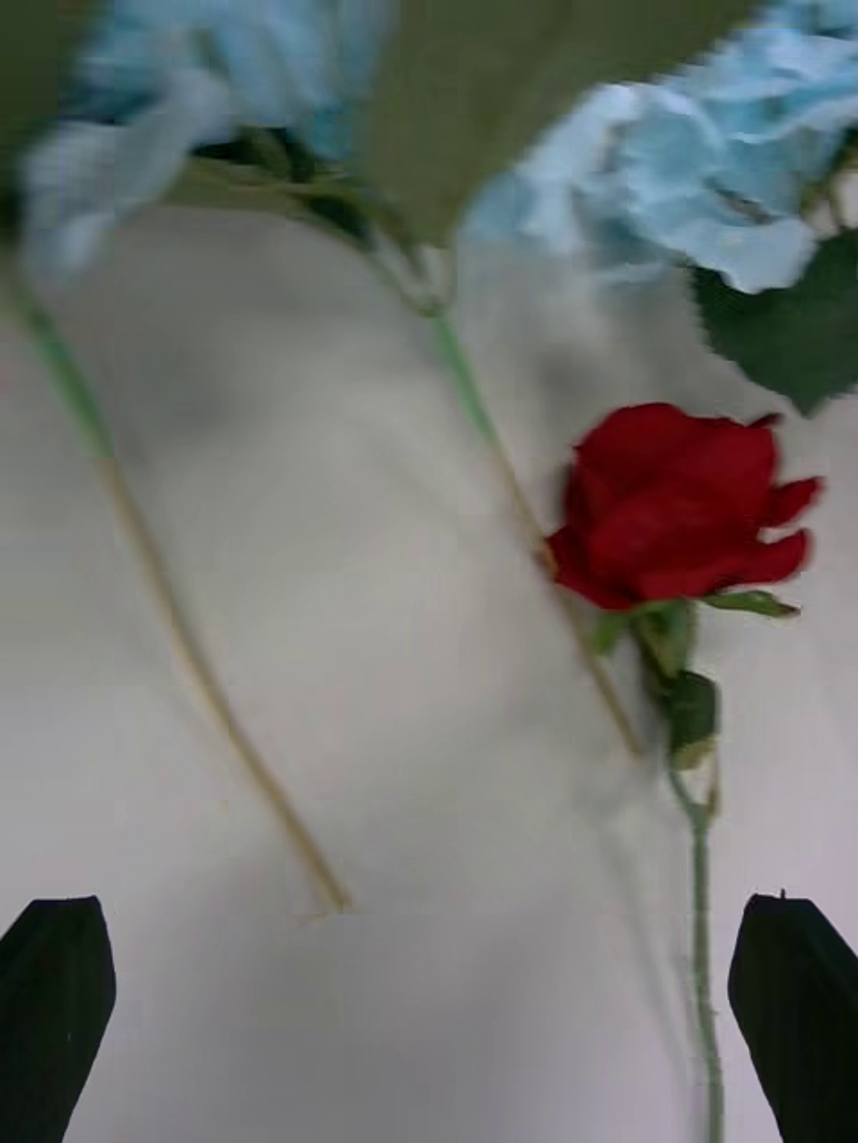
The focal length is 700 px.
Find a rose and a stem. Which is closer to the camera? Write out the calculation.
Rose: at (642, 502), depth ≈ 21.4 cm
Stem: at (70, 383), depth ≈ 18.3 cm
Compare the depths: 18.3 < 21.4
Answer: stem
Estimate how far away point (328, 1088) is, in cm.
20.0
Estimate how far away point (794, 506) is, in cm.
22.8
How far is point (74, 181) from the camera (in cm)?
15.1
